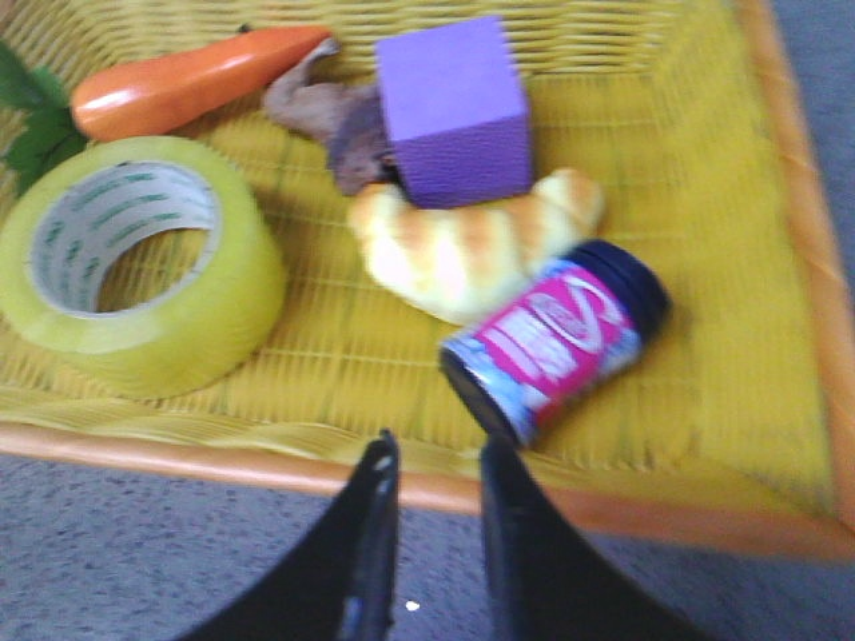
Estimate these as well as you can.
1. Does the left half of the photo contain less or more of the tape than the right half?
More
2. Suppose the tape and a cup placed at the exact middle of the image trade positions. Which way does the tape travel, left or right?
Right
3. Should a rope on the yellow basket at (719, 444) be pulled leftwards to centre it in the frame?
Yes
